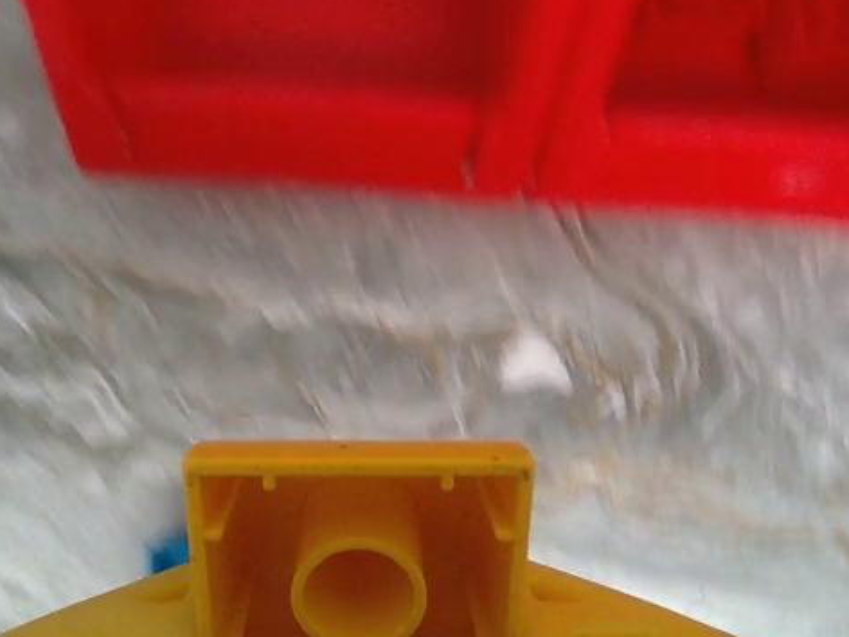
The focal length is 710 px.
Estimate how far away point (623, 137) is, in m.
0.170
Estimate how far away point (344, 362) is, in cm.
21.6
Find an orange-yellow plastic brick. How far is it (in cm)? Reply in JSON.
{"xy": [362, 567], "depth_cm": 7.9}
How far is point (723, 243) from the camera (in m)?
0.215
